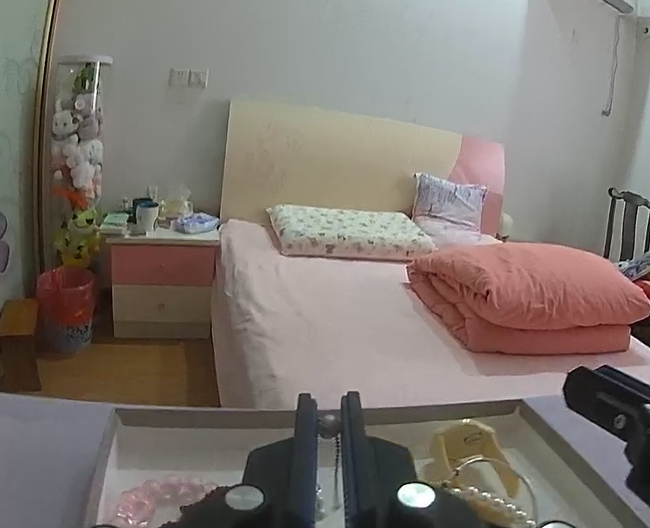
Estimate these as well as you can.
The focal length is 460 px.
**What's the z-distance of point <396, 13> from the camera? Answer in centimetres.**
205.9 centimetres.

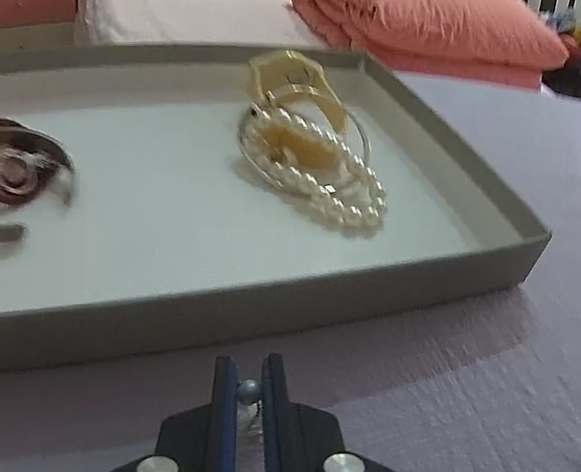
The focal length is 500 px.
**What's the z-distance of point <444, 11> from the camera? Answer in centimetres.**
114.1 centimetres.

